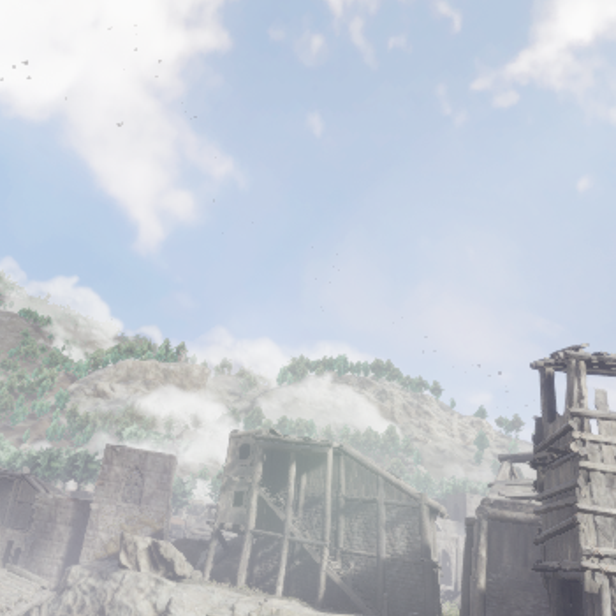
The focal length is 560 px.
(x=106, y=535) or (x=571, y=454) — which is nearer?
(x=571, y=454)

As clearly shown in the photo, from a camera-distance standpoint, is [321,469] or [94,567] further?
[321,469]

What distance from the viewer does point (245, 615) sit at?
95.0ft

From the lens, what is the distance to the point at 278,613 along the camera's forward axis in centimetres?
1676

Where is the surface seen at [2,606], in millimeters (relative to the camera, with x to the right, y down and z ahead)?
(-11759, 11368, 20657)

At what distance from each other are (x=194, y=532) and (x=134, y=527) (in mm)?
21877

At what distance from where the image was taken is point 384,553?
34150 millimetres

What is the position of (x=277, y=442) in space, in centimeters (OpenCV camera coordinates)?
(-239, 846, 3651)

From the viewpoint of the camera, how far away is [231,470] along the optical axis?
36654 millimetres

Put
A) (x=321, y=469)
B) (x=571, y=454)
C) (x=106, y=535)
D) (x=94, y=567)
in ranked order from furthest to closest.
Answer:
(x=106, y=535)
(x=321, y=469)
(x=94, y=567)
(x=571, y=454)

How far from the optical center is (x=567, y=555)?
1683 centimetres

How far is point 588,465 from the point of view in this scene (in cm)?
1622

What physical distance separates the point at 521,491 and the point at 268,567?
53.1 ft

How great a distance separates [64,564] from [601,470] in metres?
41.8

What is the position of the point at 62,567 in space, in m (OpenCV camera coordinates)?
(-19.84, 20.62, 43.67)

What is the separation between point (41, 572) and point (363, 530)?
1053 inches

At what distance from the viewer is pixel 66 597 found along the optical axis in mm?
30791

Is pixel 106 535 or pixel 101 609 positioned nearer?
pixel 101 609

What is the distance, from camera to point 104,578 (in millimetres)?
31204

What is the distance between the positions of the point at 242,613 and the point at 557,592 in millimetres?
16792

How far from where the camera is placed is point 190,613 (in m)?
28.2

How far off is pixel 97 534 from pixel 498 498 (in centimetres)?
3142

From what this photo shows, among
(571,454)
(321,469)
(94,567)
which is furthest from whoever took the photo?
(321,469)
